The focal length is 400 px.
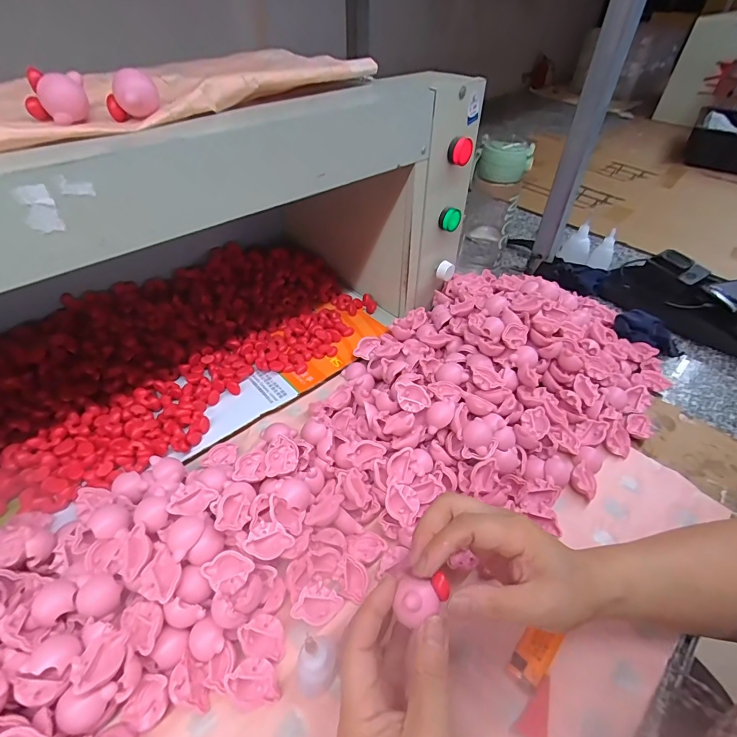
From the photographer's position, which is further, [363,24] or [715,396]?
[363,24]

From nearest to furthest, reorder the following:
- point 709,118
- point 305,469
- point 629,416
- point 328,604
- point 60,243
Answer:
point 60,243, point 328,604, point 305,469, point 629,416, point 709,118

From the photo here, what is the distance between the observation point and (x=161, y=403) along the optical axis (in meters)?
0.431

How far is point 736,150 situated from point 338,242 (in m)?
0.883

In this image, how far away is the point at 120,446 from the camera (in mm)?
385

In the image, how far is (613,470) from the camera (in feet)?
1.335

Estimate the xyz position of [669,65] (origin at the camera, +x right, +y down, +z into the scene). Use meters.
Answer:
(0.875, -0.879, 1.169)

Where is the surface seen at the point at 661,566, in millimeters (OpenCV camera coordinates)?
(206, 139, 283)

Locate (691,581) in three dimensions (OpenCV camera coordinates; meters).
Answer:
(0.223, 0.147, 0.279)

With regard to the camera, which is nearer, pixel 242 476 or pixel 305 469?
pixel 242 476

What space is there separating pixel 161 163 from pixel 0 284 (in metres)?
0.120

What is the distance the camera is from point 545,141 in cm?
109.7

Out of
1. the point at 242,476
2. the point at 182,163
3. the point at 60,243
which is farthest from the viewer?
the point at 242,476

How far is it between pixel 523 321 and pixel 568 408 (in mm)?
108

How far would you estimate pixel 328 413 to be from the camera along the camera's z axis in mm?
435

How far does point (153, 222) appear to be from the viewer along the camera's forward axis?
10.84 inches

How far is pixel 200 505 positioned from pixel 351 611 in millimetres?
147

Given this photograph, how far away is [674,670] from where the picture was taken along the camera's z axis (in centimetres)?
29.1

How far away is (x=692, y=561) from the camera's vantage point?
0.285 m

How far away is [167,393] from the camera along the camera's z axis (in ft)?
1.445

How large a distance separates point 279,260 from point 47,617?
478 mm

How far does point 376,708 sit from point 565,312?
1.450 feet

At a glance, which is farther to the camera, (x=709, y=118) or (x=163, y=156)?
(x=709, y=118)
